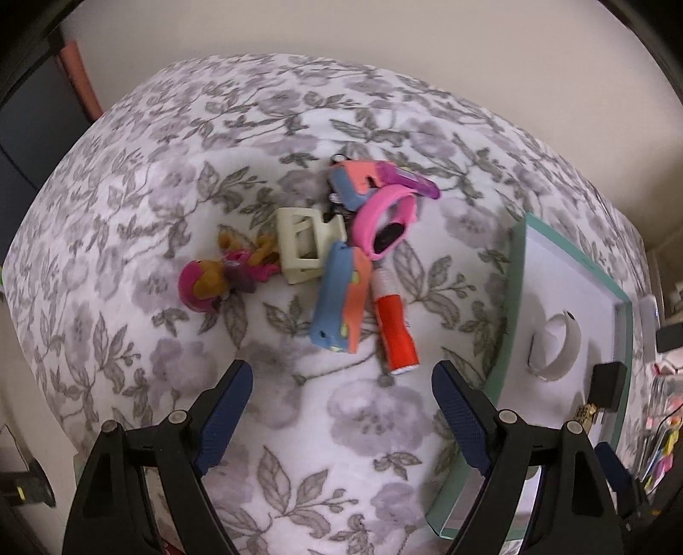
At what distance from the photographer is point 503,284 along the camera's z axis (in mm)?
212

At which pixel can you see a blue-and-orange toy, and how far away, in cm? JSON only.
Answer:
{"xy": [339, 308], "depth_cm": 16.2}

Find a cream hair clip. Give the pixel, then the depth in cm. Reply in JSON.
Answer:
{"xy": [305, 245], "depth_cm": 18.4}

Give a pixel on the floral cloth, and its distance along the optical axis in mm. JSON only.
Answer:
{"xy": [170, 170], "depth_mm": 231}

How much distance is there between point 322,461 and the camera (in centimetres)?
16.0

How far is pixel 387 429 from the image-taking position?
0.557 feet

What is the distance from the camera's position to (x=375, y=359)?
18.6 centimetres

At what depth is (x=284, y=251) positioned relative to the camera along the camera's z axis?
177mm

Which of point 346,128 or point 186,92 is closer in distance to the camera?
point 346,128

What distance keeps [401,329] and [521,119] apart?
45.1 centimetres

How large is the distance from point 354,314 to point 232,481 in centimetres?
15.9

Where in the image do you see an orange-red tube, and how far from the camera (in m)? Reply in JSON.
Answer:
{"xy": [394, 337], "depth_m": 0.169}

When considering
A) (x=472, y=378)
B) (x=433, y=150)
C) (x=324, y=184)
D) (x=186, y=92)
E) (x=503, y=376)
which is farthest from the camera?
(x=186, y=92)

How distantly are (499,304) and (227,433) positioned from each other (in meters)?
0.227

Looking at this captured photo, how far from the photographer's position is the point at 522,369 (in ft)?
0.603

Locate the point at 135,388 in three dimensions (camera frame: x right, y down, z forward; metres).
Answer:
(-0.175, 0.081, 0.163)

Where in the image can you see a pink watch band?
(386, 222)

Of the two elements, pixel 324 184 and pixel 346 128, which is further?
pixel 346 128

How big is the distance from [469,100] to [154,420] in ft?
1.962

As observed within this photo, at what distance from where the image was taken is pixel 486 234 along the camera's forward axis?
8.98 inches

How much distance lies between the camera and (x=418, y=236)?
22.2 cm

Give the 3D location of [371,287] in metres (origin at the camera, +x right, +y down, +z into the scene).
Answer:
(0.023, -0.005, 0.192)
